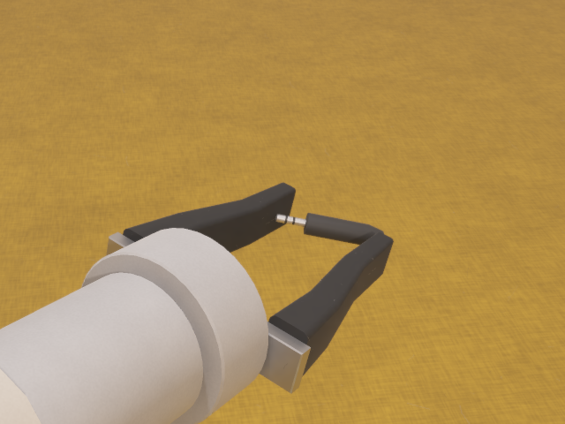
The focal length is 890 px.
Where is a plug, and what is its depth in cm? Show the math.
Pixel: (332, 228)
Endpoints: (275, 217), (371, 236)
Size in pixels = √((371 − 275)² + (236 − 217)²) = 98 px
True size ≈ 4.4 cm
Depth = focal length × true size / size in pixels = 890 × 4.4 / 98 = 40.0 cm
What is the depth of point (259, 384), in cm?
63.4
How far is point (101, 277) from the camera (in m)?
0.298
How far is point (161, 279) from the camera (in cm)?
28.9
